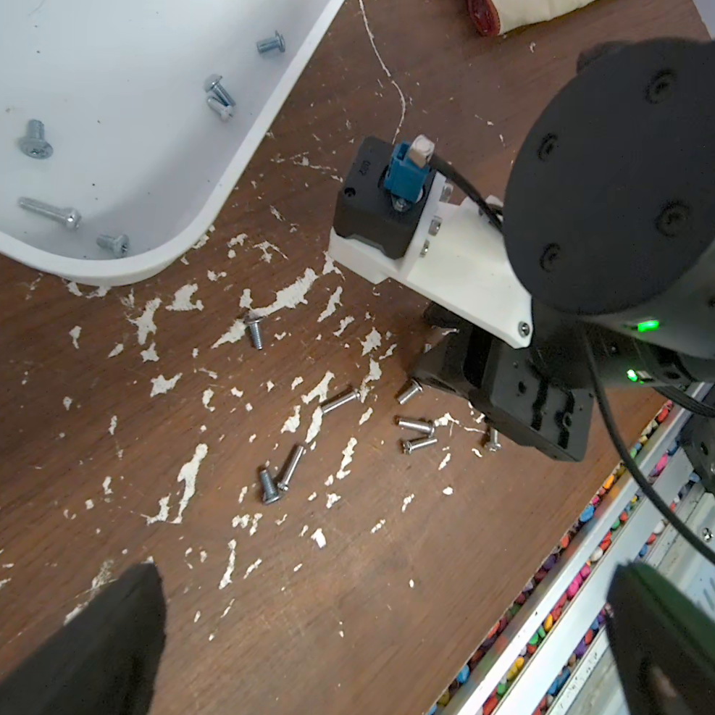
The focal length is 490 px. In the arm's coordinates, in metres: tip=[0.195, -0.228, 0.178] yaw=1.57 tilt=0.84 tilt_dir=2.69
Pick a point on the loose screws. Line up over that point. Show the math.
Loose screws: pixel (270, 491)
Spot straight below the gripper: (231, 506)
Error right in the picture ~ 0.017 m
Error up in the picture ~ 0.007 m
Picture right, in the arm's axes = (cos(yaw), sin(yaw)) = (cos(1.57), sin(1.57)) = (0.001, 1.000)
Picture up, in the arm's axes = (-sin(yaw), cos(yaw)) = (-1.000, 0.001)
Move = error right * picture right + error up * picture up = 0.017 * (0.001, 1.000) + 0.007 * (-1.000, 0.001) = (-0.007, 0.017) m
Goal = tip + move = (0.195, -0.228) + (-0.007, 0.017) = (0.188, -0.211) m
Length of the move = sqrt((-0.007)**2 + 0.017**2) = 0.018 m
Already lined up (within 0.02 m)? 0.018 < 0.02, so yes
